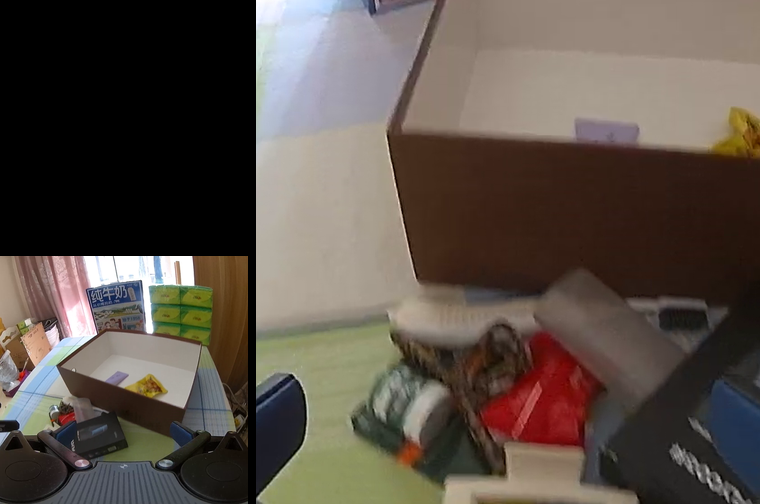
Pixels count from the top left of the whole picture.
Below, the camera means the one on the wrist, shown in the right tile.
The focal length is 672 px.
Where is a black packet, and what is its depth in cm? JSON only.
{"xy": [672, 438], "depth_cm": 28.3}
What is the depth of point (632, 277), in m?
0.367
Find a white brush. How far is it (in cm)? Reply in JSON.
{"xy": [460, 316], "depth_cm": 36.9}
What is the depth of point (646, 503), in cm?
28.5
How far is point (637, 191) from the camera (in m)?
0.314
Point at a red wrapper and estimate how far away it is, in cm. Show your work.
Pixel: (546, 393)
Endpoints: (516, 381), (584, 428)
Span in the image = √((584 - 516)² + (428 - 381)²) = 83 px
Actual span ≈ 4.1 cm
Distance = focal length × actual span / span in the image = 672 × 4.1 / 83 = 33.2 cm
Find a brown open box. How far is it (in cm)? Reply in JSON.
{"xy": [703, 222], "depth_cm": 32.5}
